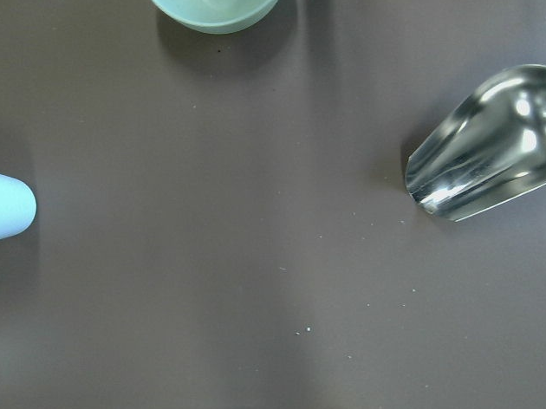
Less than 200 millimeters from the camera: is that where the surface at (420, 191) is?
no
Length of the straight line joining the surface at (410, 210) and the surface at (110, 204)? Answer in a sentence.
The direct distance between the surface at (410, 210) and the surface at (110, 204) works out to 284 millimeters.
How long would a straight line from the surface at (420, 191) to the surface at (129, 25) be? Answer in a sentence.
The segment joining the surface at (420, 191) and the surface at (129, 25) has a length of 319 millimeters.
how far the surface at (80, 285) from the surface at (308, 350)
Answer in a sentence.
As the crow flies, the surface at (80, 285) to the surface at (308, 350) is 229 millimeters.
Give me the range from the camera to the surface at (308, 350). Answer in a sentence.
From where the picture was taken, the surface at (308, 350) is about 371 millimeters away.
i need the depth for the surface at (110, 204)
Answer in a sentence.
From the lens, the surface at (110, 204) is about 390 millimeters away.
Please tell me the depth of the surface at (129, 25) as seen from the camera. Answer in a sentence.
From the look of it, the surface at (129, 25) is 391 millimeters from the camera.
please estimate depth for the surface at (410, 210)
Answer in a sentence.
Along the camera's viewing axis, the surface at (410, 210) is 365 millimeters out.
